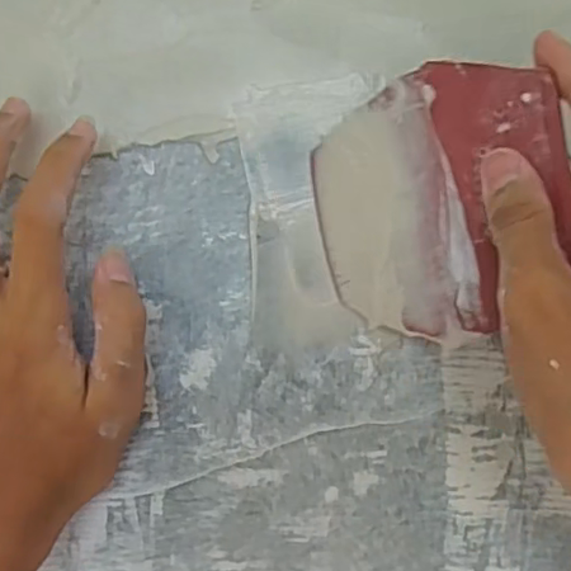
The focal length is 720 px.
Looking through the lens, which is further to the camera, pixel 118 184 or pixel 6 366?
pixel 118 184

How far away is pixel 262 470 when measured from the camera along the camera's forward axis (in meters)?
0.30

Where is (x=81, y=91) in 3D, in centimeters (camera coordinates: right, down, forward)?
(-8.2, -7.7, 29.2)

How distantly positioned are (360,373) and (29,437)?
0.430ft

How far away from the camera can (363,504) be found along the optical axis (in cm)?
30.0

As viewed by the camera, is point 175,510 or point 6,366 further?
point 175,510

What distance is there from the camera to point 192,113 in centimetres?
29.2

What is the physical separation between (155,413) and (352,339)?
0.285ft

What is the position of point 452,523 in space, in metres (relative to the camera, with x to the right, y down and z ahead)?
(0.070, 0.101, 0.301)

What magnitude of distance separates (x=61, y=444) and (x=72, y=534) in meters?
0.06

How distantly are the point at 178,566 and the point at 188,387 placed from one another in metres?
0.08

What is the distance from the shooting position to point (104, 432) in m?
0.26

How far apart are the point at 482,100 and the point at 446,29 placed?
0.173 ft

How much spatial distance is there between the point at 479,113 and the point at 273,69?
8.4 cm

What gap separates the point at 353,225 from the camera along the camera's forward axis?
288 millimetres

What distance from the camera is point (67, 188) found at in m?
0.25

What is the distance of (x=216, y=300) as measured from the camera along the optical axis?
0.29m

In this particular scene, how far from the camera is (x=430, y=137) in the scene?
0.27 m

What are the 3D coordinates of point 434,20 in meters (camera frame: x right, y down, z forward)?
(0.060, -0.106, 0.294)

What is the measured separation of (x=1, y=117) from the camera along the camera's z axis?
267mm

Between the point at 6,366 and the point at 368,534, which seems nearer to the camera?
the point at 6,366
